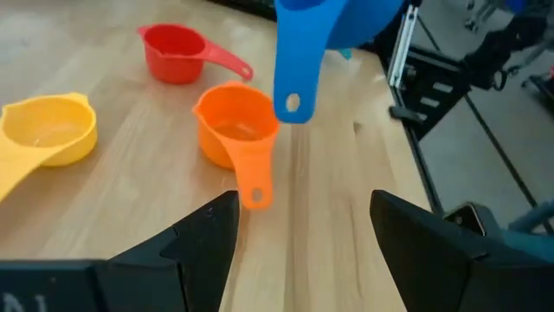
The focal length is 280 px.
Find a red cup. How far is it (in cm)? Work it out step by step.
Position in the image: (177, 48)
Endpoints: (195, 31), (195, 79)
Size in pixels = 79 − 31 = 48 px
Physical size ≈ 6.5 cm
Distance = focal length × physical size / size in pixels = 280 × 6.5 / 48 = 37.9 cm
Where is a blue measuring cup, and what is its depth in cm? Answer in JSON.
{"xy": [320, 24], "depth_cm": 14.8}
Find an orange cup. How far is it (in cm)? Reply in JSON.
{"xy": [234, 108], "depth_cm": 31.2}
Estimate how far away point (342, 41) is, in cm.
17.8
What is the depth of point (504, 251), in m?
0.061
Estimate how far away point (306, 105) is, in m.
0.153
